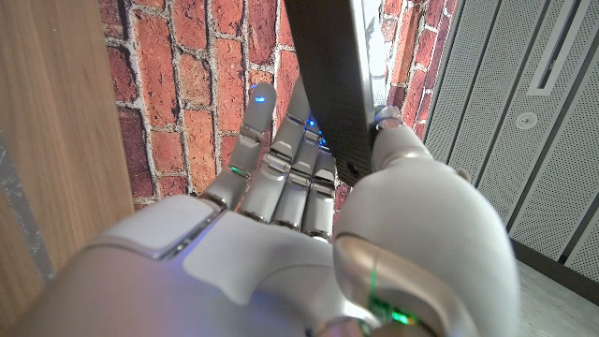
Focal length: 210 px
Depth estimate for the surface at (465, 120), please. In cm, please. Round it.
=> 119 cm from the camera.
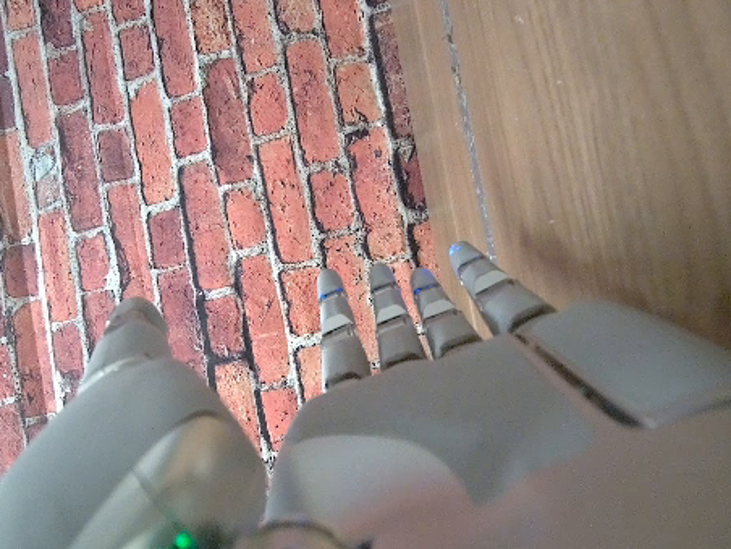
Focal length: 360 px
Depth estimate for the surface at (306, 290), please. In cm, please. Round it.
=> 54 cm from the camera.
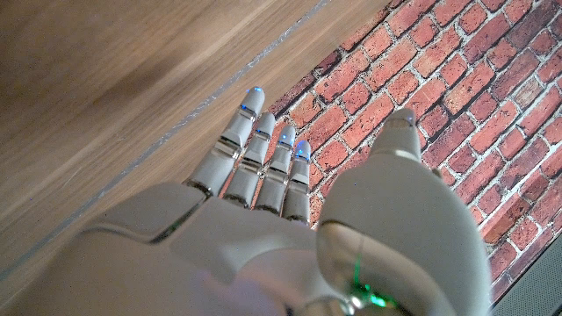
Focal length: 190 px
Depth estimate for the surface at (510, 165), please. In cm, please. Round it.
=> 59 cm from the camera.
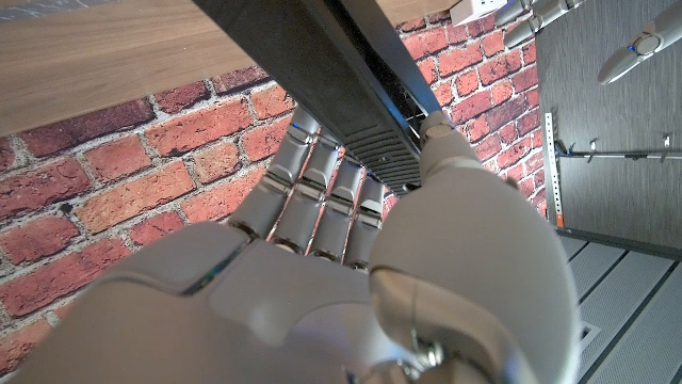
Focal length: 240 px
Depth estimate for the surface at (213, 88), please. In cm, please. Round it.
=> 47 cm from the camera.
